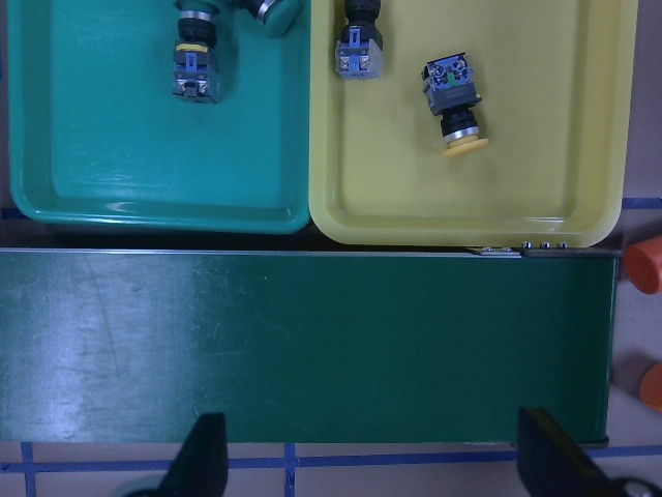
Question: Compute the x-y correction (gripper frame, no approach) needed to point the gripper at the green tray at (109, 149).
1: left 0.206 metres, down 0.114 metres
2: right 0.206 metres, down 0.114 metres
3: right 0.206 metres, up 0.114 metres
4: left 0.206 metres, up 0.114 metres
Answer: 4

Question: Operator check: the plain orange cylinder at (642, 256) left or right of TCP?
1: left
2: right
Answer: 2

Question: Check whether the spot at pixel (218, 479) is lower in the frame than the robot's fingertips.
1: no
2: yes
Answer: 2

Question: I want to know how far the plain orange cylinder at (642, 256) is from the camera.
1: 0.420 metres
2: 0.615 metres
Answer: 1

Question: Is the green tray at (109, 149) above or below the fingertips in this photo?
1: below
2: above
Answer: 2

